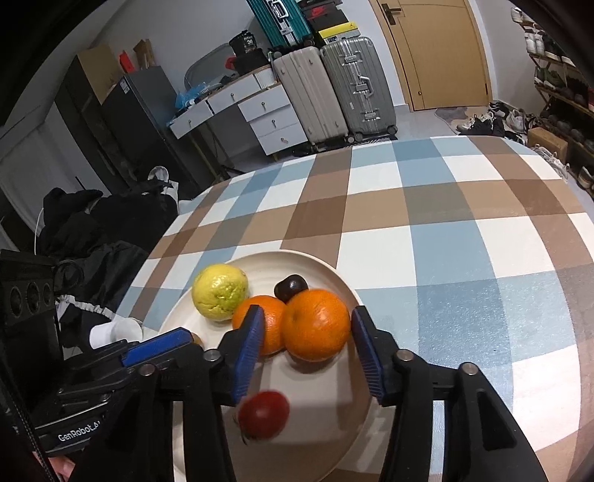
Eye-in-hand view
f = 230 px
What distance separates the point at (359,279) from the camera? approximately 183 millimeters
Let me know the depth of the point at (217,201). approximately 418 millimeters
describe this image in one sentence A black gripper with blue-grey finger pads reaches over a plate of fruit on a checkered table, with suitcases, a white desk and a shoe rack in the room behind.
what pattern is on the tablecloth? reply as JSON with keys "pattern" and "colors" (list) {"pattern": "checkered", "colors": ["blue", "brown", "white"]}
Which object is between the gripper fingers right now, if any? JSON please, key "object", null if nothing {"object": "orange"}
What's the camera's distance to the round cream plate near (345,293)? approximately 150 millimeters
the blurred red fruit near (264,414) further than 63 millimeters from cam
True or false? true
